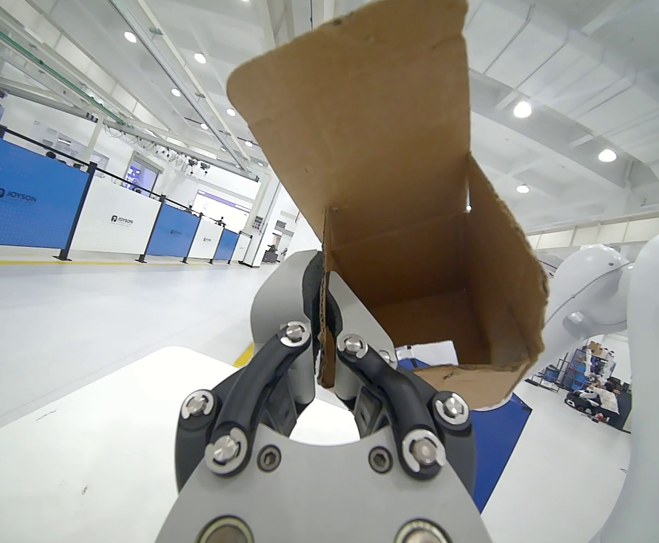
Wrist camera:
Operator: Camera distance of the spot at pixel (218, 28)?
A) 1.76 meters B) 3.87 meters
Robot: B)
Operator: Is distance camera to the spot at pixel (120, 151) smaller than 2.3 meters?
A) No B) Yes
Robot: A)
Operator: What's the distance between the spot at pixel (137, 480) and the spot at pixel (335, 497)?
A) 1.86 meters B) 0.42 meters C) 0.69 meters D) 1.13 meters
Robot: B)
